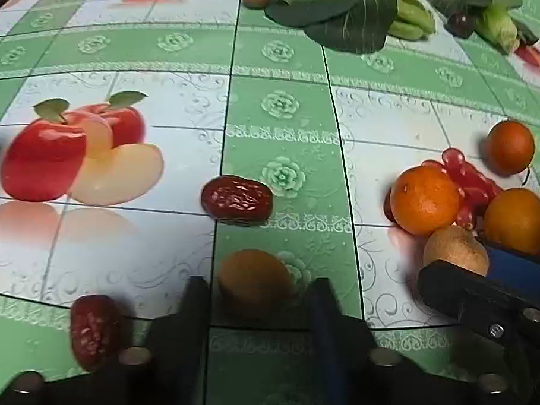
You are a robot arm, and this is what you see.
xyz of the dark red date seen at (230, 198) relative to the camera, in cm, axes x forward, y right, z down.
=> 14.0, -1.0, -0.2
